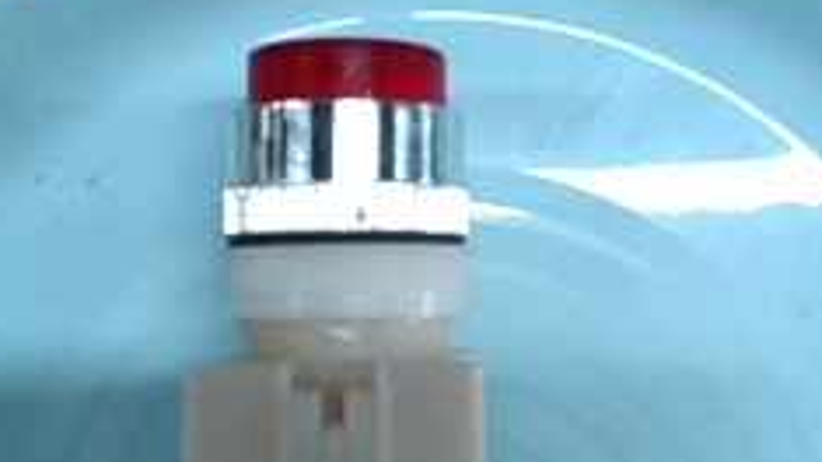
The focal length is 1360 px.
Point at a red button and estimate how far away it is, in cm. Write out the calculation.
Location: (313, 68)
Opposite edges: (250, 70), (442, 70)
Span in pixels = 442 − 250 = 192 px
Real span ≈ 2.2 cm
Distance = focal length × real span ÷ span in pixels = 1360 × 2.2 ÷ 192 = 15.6 cm
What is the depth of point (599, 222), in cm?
17.7
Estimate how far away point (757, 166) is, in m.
0.18
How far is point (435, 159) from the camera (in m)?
0.15
